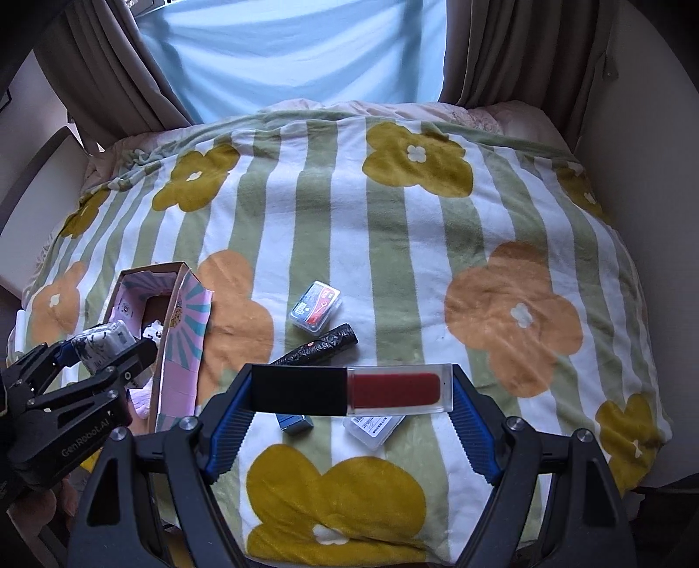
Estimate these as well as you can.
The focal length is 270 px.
Q: Estimate, in the real 3D scene, the distance from the spot at pixel (x=243, y=408) to the spot at pixel (x=235, y=350). Give it in millimeters. Reply in plain English.
A: Approximately 348 mm.
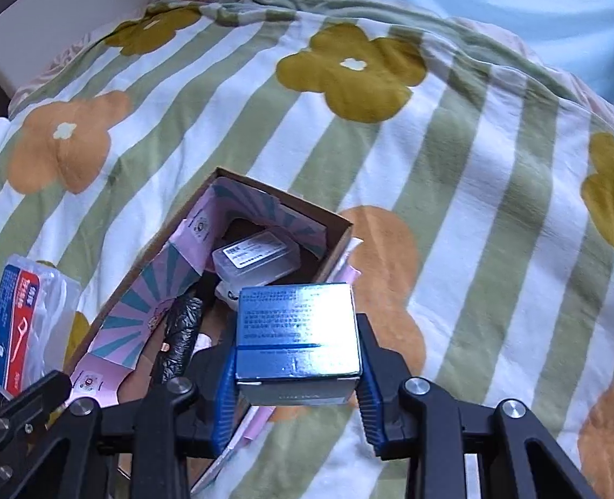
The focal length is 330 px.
Q: Estimate, in the real 3D scene, the distance from the spot at pixel (x=336, y=47) to the spot at pixel (x=434, y=126). Give it in millimeters. Reply in plain English.
A: Approximately 270 mm.
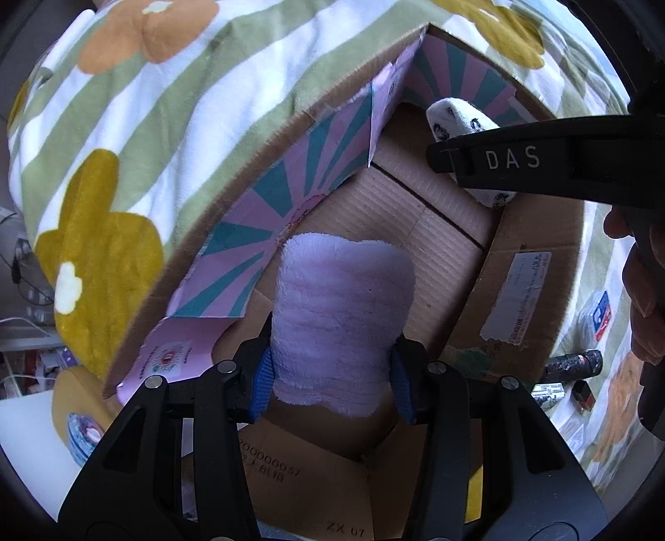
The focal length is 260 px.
Q: Estimate, in the real 3D scene, the distance from the spot at pixel (x=378, y=110) to the spot at pixel (x=259, y=63). Give it in millimeters. Reply in plain English.
A: Approximately 161 mm.
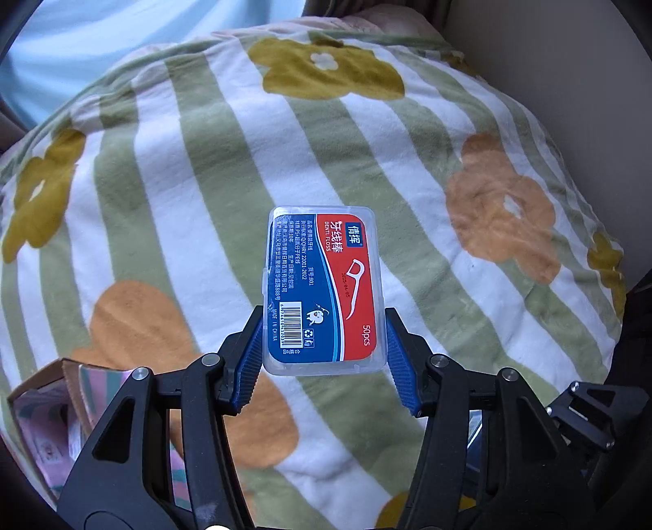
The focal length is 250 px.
Q: Estimate, in the real 3D scene, the distance from the spot at pixel (x=172, y=219) to the spot at pixel (x=541, y=260). Give it in millimeters. Reply in plain English.
A: Approximately 511 mm.
